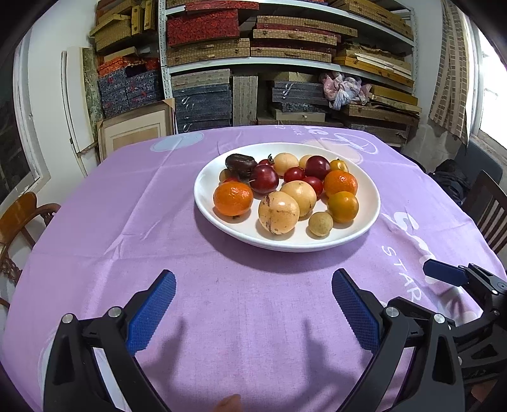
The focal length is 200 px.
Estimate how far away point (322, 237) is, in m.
0.209
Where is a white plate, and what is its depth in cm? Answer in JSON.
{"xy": [203, 193], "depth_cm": 24.7}
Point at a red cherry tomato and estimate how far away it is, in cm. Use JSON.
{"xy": [294, 173], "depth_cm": 27.1}
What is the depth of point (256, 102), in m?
1.152
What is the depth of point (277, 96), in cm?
109.6
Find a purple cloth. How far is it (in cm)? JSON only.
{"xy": [254, 322], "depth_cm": 15.0}
